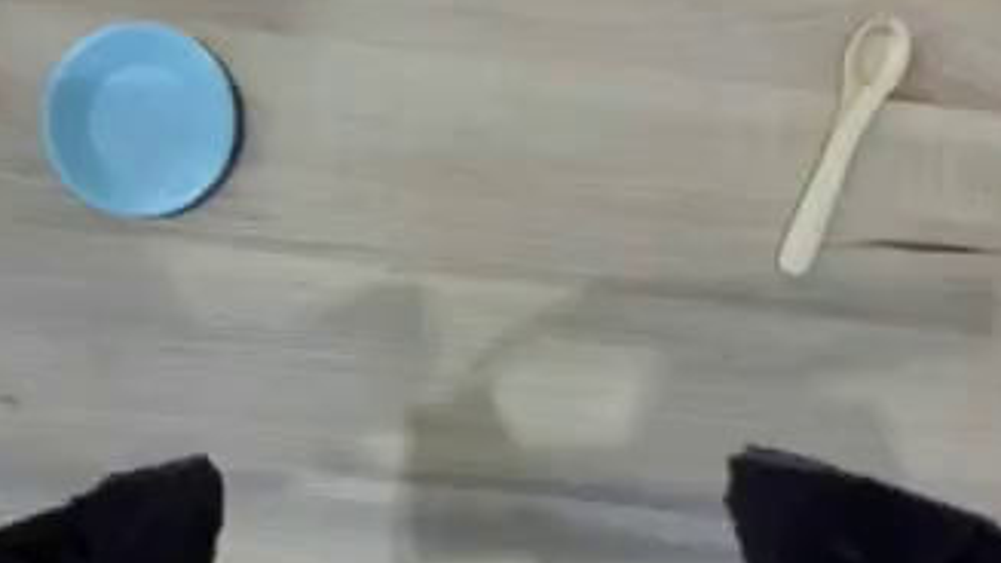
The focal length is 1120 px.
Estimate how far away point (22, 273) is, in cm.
47.1
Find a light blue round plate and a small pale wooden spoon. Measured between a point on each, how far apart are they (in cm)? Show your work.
Light blue round plate: pixel (142, 120), depth ≈ 46.3 cm
Small pale wooden spoon: pixel (877, 44), depth ≈ 45.8 cm
Difference across the image ≈ 30.3 cm
Depth difference = 46.3 − 45.8 = 0.5 cm
Total distance = √(difference across the image² + depth difference²) = √(30.3² + 0.5²) = 30.3 cm
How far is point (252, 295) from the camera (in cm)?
47.0
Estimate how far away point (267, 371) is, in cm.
47.1
